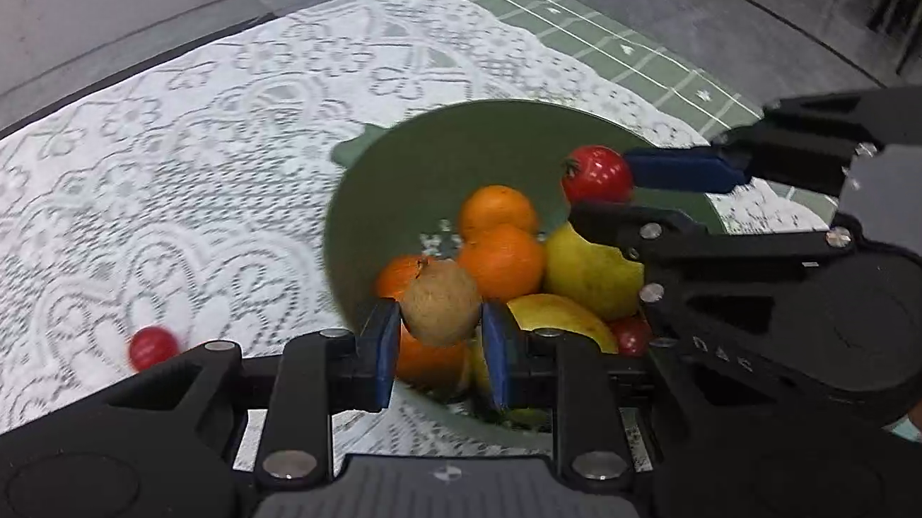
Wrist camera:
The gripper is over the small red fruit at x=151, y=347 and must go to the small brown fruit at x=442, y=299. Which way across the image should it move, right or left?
right

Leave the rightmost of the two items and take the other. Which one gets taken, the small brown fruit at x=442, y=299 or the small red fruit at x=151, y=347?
the small red fruit

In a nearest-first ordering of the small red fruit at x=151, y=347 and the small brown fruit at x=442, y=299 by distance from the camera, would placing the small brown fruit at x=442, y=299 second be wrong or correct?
wrong

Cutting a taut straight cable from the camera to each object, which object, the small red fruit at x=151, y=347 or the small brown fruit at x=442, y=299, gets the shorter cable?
the small brown fruit

